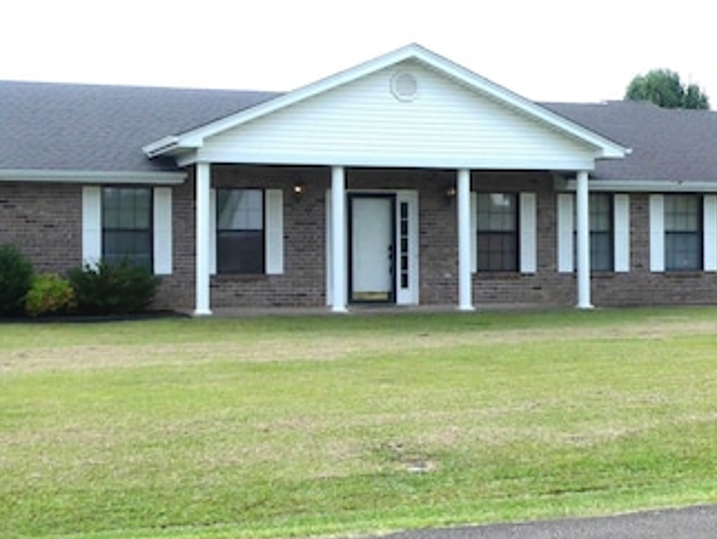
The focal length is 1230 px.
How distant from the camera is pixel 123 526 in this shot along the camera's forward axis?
292 inches

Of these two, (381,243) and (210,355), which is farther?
(381,243)

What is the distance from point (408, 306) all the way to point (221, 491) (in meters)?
16.2

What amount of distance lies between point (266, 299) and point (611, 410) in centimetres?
1289

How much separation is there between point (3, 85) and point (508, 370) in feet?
51.8

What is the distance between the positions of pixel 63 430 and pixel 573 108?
879 inches

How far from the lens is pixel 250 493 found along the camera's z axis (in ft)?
27.0

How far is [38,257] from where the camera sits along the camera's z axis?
2211 centimetres

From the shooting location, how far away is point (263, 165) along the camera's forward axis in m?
23.4

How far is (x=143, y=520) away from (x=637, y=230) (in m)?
20.3

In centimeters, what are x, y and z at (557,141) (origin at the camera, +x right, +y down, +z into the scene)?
(385, -248, 2380)

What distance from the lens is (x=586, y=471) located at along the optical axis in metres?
9.06

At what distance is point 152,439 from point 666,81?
49.6 metres

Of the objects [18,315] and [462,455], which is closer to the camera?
[462,455]

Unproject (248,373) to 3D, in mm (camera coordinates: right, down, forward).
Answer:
(-1274, 1195, 14179)

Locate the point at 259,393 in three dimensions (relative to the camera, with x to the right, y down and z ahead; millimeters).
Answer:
(-1012, 1259, 12529)

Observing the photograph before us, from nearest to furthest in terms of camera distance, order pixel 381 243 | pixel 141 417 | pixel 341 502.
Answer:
pixel 341 502, pixel 141 417, pixel 381 243

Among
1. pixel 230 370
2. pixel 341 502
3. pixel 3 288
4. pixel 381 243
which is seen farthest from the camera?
pixel 381 243

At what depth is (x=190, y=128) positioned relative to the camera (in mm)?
23159

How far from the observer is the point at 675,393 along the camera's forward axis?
41.1ft

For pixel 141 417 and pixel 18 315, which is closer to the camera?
pixel 141 417

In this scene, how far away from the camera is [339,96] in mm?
22424

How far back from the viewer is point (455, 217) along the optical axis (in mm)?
25089
